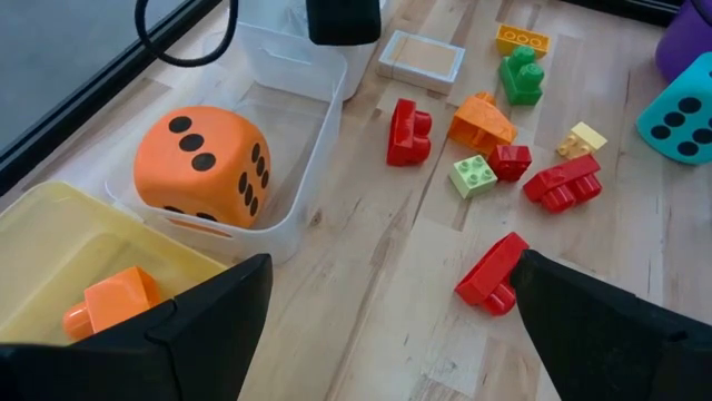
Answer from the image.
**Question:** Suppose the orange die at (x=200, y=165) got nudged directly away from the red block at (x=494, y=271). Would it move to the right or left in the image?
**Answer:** Left

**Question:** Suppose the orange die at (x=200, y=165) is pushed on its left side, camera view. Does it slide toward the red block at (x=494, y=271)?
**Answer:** Yes

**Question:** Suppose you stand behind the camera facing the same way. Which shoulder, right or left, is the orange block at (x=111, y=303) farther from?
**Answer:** Right

